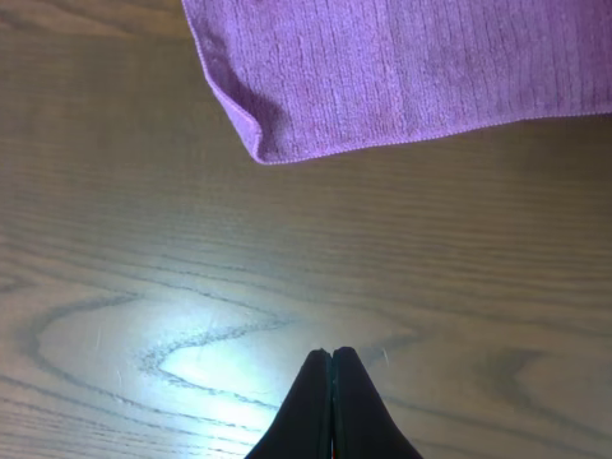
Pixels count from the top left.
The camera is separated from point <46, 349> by 12.1 in.
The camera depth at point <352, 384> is 2.9 in.
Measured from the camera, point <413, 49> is 10.1 in away.
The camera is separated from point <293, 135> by 10.7 in.
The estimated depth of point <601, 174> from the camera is 9.8 in.
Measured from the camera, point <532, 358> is 10.2 in away.
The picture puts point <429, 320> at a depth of 10.5 in.
